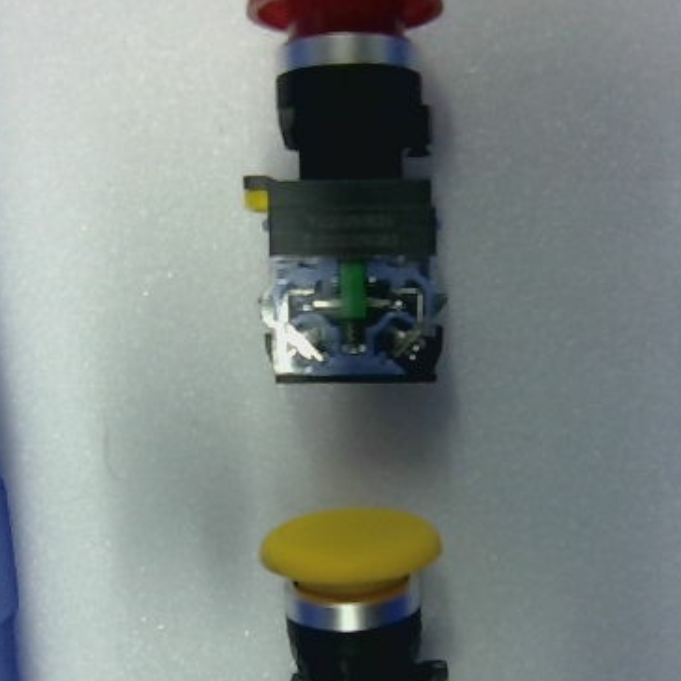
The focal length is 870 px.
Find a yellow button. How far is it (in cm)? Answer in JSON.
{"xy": [358, 552], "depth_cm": 17.8}
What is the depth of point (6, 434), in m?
0.204
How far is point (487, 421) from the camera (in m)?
0.203
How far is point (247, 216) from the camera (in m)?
0.198
